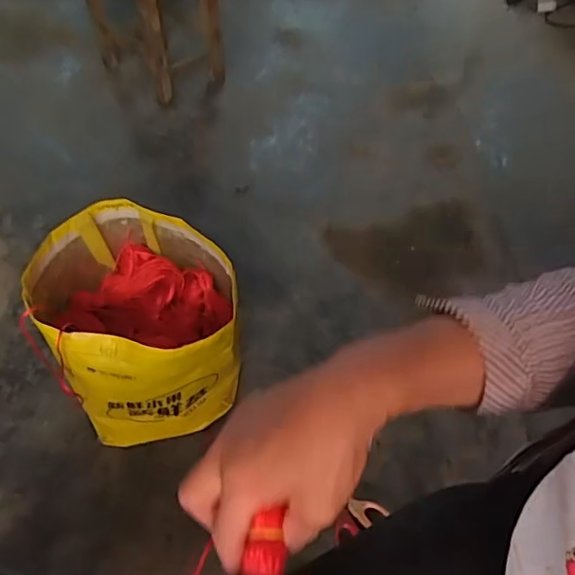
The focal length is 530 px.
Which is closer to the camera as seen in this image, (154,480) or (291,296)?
(154,480)

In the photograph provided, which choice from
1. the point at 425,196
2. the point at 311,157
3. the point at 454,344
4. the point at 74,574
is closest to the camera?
the point at 454,344

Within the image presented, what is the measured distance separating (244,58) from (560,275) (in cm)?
123.3

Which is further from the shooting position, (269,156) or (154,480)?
(269,156)

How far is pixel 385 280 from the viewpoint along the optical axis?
888mm

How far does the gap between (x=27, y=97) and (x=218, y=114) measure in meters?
0.51

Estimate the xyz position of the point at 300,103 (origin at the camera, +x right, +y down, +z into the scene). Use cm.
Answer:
(2.9, -41.0, 119.2)

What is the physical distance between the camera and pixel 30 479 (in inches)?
27.98

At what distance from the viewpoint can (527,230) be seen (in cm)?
94.9

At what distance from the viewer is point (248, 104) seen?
4.151 feet

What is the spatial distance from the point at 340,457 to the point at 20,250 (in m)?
0.85

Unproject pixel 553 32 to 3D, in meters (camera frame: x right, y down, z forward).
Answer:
(0.589, -0.565, 1.201)

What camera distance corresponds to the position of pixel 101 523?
2.272ft

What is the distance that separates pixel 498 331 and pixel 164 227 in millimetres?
492

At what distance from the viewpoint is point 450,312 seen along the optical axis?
34.9 centimetres

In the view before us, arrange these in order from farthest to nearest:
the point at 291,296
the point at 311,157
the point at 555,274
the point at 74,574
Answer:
the point at 311,157 → the point at 291,296 → the point at 74,574 → the point at 555,274

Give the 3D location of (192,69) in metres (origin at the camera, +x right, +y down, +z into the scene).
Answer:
(-0.227, -0.522, 1.271)

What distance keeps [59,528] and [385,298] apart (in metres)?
0.58

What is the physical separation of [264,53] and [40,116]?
0.61 m

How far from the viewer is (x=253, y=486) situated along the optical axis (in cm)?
30.1

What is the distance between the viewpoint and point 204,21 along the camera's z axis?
50.69 inches

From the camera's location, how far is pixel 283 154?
1.10 metres

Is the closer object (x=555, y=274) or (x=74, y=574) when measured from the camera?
(x=555, y=274)
